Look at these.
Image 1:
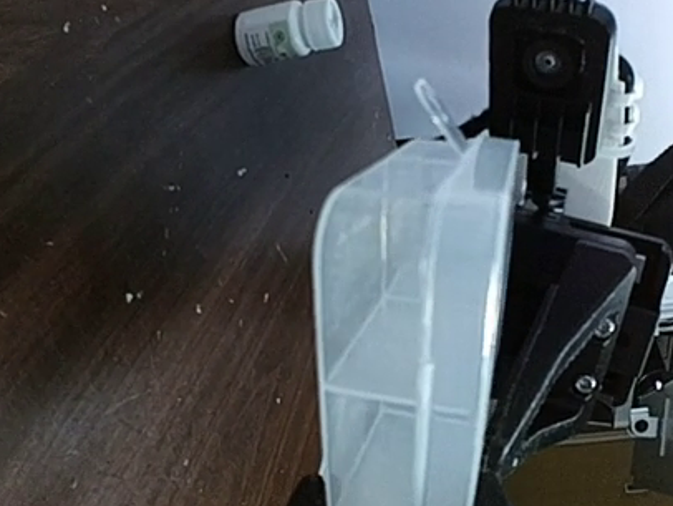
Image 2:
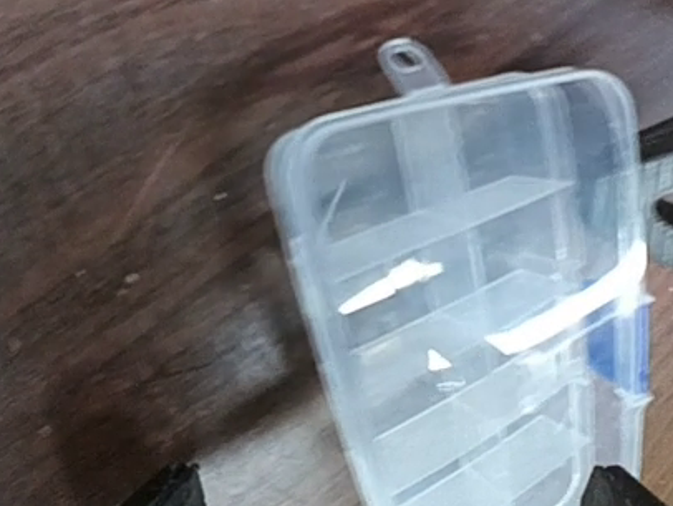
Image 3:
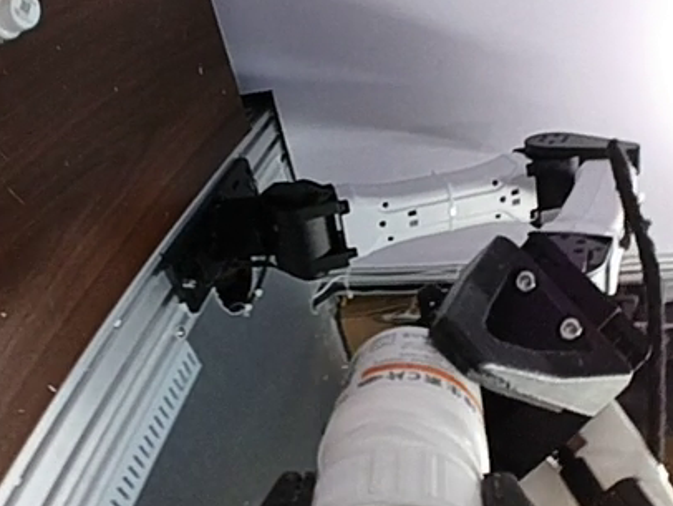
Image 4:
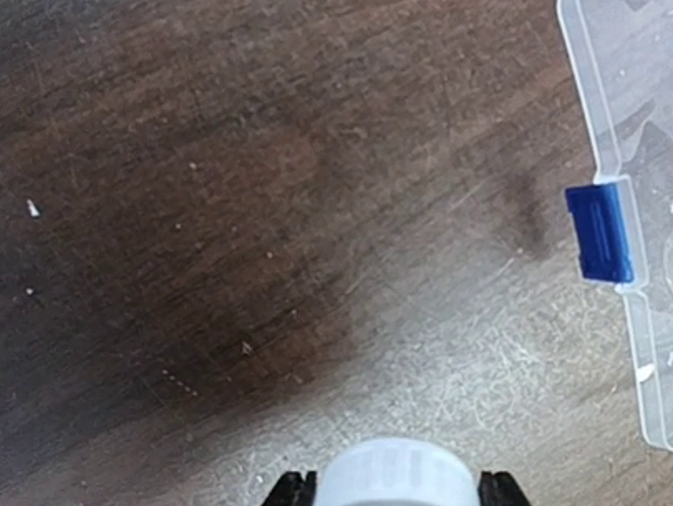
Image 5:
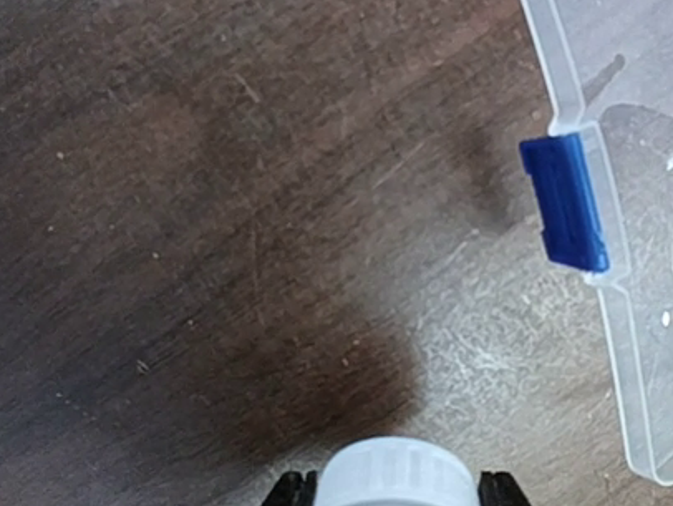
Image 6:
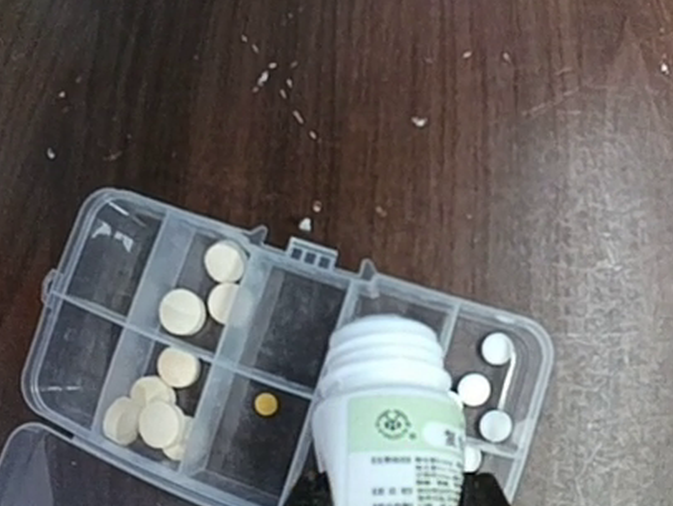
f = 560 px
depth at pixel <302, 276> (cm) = 15
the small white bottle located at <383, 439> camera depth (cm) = 9
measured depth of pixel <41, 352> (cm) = 14
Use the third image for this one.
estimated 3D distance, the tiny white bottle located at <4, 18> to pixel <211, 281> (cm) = 33
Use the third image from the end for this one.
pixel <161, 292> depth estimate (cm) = 14
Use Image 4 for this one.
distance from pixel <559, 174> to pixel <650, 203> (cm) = 3
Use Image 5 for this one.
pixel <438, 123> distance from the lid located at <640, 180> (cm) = 5
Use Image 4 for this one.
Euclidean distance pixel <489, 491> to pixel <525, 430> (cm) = 7
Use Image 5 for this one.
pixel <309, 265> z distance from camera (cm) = 11
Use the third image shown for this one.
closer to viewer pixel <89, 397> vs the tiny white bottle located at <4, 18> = tiny white bottle located at <4, 18>
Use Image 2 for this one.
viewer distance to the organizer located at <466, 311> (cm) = 11
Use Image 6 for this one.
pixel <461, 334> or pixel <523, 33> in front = pixel <461, 334>
